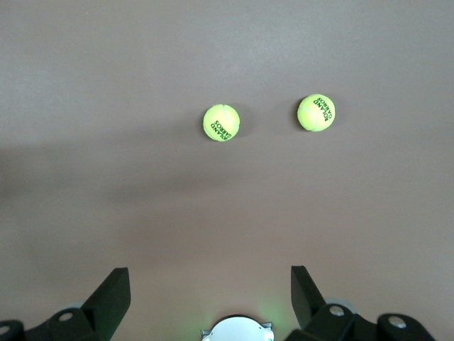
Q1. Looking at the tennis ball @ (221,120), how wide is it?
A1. around 6.6 centimetres

